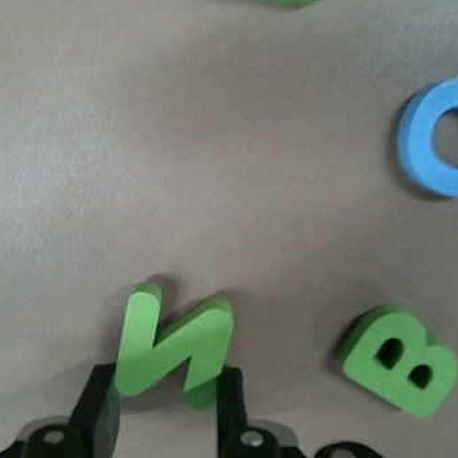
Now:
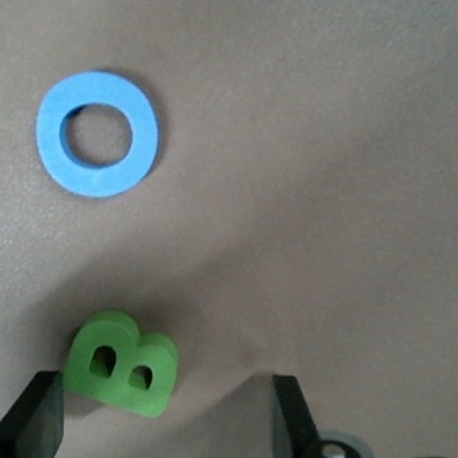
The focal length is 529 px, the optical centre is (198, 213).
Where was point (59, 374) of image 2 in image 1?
[338, 356]
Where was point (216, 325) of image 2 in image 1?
out of view
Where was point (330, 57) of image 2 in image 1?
out of view
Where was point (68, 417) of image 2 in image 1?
[323, 396]
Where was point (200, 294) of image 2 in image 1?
out of view
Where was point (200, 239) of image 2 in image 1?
out of view
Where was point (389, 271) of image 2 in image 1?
out of view
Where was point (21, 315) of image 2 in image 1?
[315, 288]
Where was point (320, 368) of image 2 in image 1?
out of view
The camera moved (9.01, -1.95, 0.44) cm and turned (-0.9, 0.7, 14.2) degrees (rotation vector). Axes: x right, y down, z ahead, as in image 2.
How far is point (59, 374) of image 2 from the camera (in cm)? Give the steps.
In image 1: (338, 356)
Lens distortion: small
Without the rotation = (338, 356) rotated by (0.9, -0.7, -14.2) degrees = (360, 309)
Disparity in x = 360 - 59 = 301 px
Pixels from centre = 360 - 198 = 162 px
Depth = (focal length · move right - pixels from centre · move ahead) / disparity = (529 · 9.01 - 162 · 0.44) / 301 = (4766.29 - 71.28) / 301 = 4695.01 / 301 = 15.6 cm
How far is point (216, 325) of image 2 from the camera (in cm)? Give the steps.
In image 1: out of view, so can't triangulate
Depth ≈ 15.7 cm
